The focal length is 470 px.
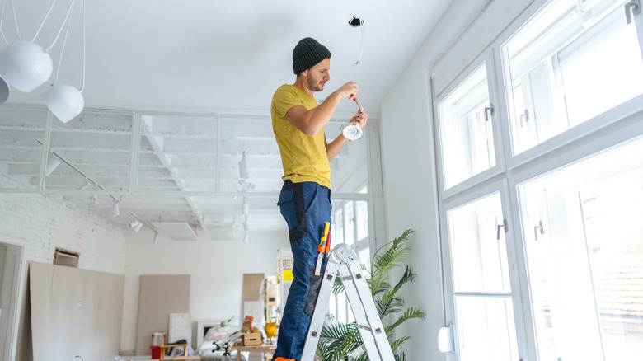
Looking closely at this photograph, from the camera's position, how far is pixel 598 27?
175cm

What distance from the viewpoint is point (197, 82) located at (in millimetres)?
3822

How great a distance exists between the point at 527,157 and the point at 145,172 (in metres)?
4.37

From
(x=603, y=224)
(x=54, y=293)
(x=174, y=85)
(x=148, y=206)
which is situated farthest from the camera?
(x=148, y=206)

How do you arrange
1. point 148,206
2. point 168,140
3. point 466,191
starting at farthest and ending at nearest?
point 148,206
point 168,140
point 466,191

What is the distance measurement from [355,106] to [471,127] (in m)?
1.77

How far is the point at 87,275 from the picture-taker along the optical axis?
890 centimetres

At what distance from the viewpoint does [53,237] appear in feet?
24.9

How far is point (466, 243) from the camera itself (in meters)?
2.77

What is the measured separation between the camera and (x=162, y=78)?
3752 millimetres

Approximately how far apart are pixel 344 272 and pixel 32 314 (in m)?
6.25

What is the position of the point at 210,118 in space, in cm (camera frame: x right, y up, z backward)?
(-104, 59, -440)

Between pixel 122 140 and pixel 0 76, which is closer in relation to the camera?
pixel 0 76

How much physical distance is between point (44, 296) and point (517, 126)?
23.5 ft

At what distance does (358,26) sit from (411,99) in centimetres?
76

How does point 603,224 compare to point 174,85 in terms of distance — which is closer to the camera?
point 603,224

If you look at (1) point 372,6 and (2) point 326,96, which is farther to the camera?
(2) point 326,96

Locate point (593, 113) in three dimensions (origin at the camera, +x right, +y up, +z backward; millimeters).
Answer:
(1024, 253, -1763)

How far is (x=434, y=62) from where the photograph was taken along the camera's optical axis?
319 centimetres

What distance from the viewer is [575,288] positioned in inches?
74.7

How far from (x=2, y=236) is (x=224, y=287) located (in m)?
6.63

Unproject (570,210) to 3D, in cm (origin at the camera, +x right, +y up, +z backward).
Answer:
(102, -12, -192)

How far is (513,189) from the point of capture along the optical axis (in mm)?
2219
